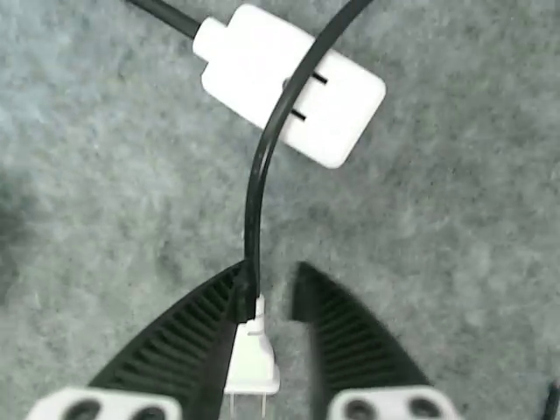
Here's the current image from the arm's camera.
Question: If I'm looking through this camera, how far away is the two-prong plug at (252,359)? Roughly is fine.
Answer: The depth at the two-prong plug at (252,359) is 16 centimeters.

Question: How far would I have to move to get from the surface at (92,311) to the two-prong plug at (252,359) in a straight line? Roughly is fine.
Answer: Straight-line distance, the surface at (92,311) to the two-prong plug at (252,359): 6 centimeters.

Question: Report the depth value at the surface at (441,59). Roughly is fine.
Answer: The camera is separated from the surface at (441,59) by 14 centimeters.

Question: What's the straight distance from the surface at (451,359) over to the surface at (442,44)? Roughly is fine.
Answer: As the crow flies, the surface at (451,359) to the surface at (442,44) is 12 centimeters.

